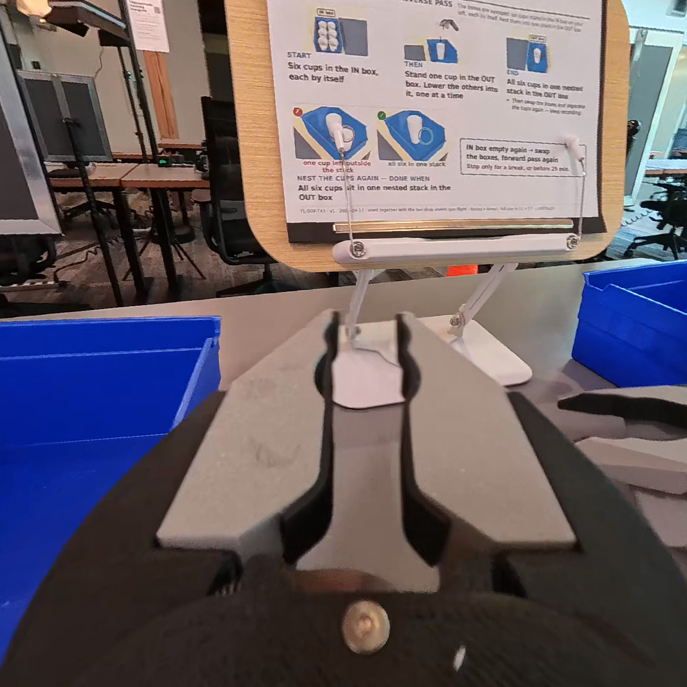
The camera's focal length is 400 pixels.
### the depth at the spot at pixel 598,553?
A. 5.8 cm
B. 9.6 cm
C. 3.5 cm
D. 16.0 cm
A

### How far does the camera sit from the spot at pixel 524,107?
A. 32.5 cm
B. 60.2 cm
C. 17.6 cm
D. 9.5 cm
A

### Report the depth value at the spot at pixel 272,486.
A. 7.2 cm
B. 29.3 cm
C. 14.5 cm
A

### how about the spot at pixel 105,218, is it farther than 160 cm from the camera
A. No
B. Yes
B

